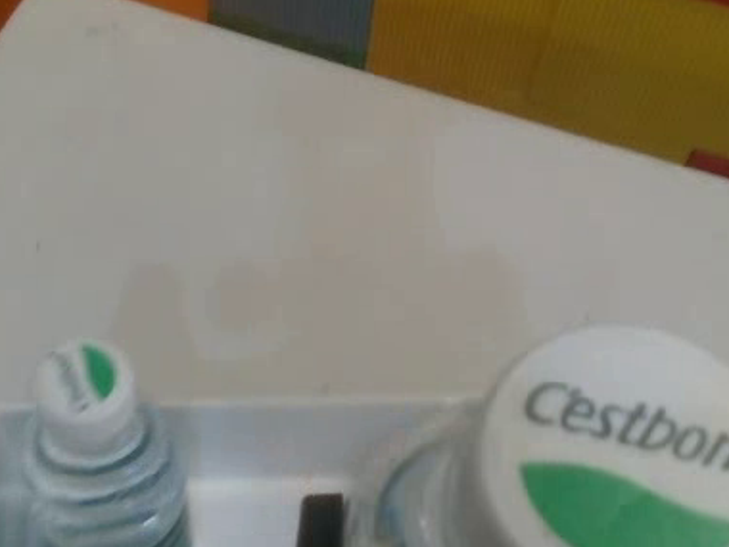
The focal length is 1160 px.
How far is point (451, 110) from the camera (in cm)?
69.1
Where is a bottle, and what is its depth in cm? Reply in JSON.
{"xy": [104, 476], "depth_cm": 39.2}
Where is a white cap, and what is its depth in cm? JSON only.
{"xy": [83, 380], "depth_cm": 36.7}
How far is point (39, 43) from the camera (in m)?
0.699
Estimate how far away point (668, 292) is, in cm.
63.3
